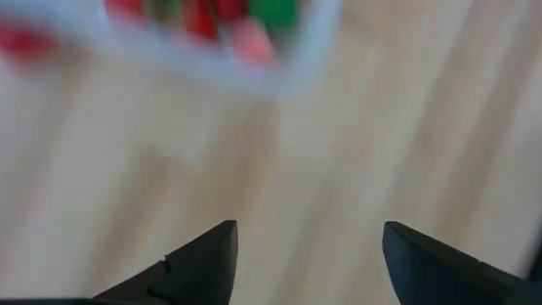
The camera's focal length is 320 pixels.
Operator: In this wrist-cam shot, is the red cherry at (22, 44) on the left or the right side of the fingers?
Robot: Left
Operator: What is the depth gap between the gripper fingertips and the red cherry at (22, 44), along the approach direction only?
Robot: 11.3cm
